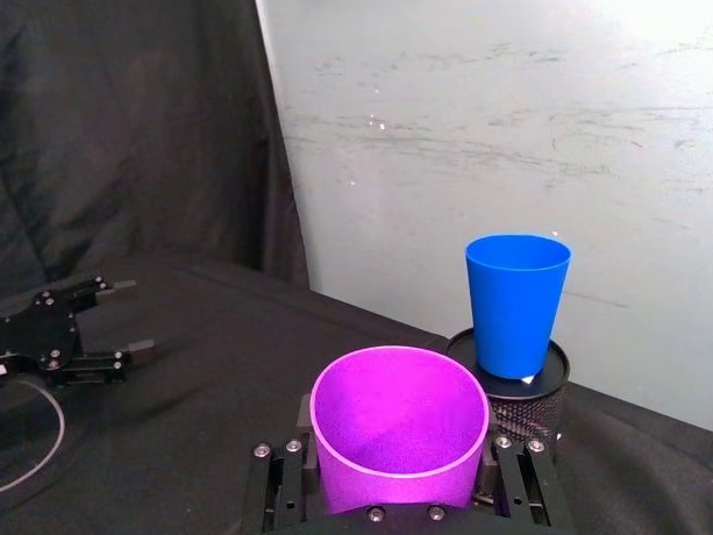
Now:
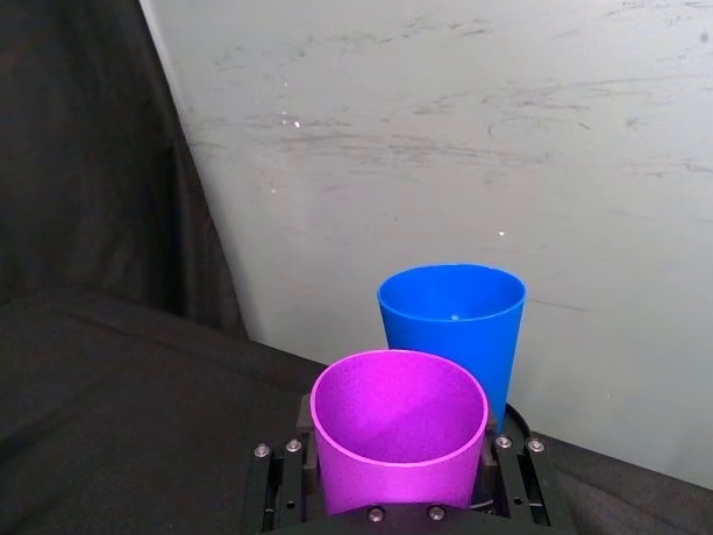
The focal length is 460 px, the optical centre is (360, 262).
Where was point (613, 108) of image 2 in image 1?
[664, 131]
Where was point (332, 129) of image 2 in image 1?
[412, 133]
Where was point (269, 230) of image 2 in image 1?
[343, 218]
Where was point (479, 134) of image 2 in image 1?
[544, 145]
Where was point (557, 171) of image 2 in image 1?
[610, 182]
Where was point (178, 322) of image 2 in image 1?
[274, 281]
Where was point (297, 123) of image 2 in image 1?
[382, 126]
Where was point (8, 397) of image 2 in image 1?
[147, 321]
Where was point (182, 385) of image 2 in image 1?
[283, 325]
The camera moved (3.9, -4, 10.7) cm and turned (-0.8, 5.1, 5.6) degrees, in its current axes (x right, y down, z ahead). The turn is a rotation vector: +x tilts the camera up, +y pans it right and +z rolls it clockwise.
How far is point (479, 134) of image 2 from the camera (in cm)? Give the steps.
In image 1: (544, 145)
Lens distortion: small
Corrected for the turn = (544, 145) rotated by (0.8, -5.1, -5.6) degrees = (487, 127)
Shift in x = 487 − 479 = 8 px, too small to triangulate
Depth by eye ≈ 54.5 cm
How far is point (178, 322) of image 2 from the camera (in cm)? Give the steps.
In image 1: (274, 281)
Lens distortion: small
Corrected for the turn = (274, 281) rotated by (0.8, -5.1, -5.6) degrees = (233, 285)
Shift in x = 233 − 178 = 55 px
Pixels from centre = 233 − 360 = -127 px
Depth = (focal length × move right − pixels from centre × move ahead) / shift = (460 × 3.9 − (-127) × 10.7) / 55 = (1794 − (-1358.9)) / 55 = 3152.9 / 55 = 57.3 cm
